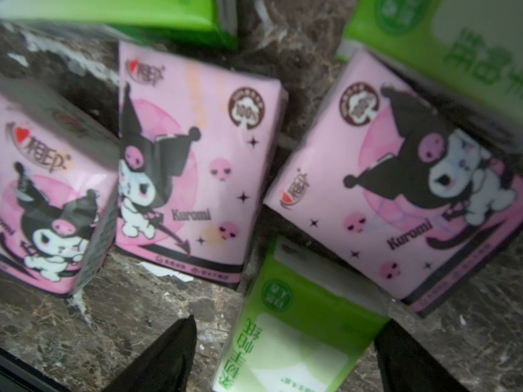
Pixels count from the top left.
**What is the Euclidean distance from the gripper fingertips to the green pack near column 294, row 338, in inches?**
Distance is 0.4in.

